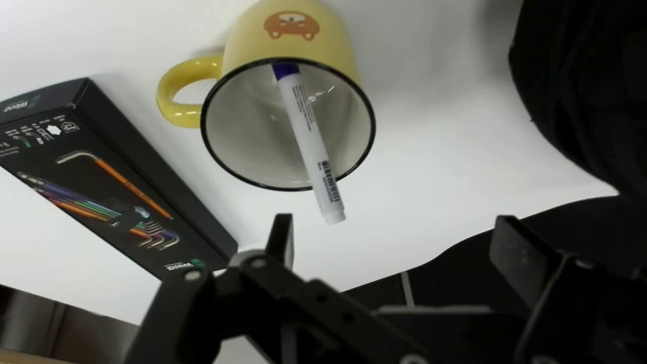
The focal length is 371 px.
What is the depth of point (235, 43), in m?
0.206
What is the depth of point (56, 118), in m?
0.255
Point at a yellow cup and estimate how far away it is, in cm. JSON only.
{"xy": [248, 46], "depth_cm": 19.1}
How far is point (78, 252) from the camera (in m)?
0.443
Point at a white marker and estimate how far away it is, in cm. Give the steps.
Location: (309, 134)
Edges: (297, 145), (321, 138)
Span in the image = √((321 - 297)² + (145 - 138)²) = 25 px
Physical span ≈ 1.5 cm
Distance from the camera = focal length · physical span / span in the image = 371 · 1.5 / 25 = 22.3 cm
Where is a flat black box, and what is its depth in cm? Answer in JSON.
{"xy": [112, 172], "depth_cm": 29.9}
